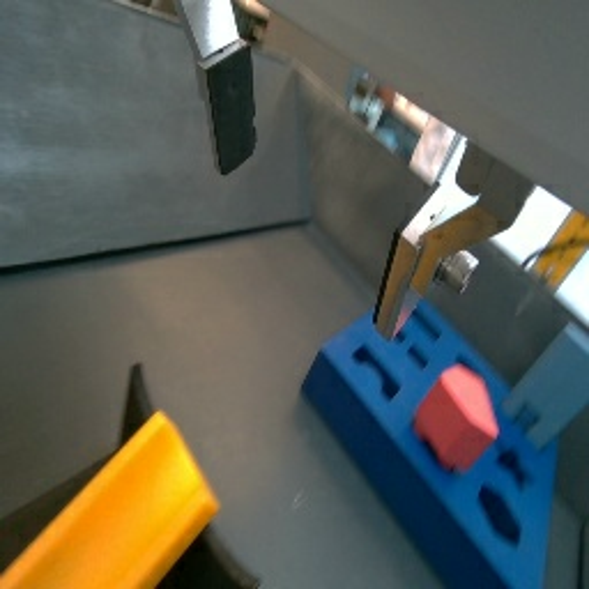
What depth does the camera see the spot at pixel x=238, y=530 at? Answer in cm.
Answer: Looks like 26.5 cm.
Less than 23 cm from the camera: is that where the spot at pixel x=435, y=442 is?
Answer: No
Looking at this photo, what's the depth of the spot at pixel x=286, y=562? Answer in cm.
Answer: 26.6 cm.
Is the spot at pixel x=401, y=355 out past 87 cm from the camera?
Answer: No
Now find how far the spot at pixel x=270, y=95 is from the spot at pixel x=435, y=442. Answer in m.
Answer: About 0.455 m.
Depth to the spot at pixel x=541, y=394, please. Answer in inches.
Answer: I'd estimate 15.4 in.
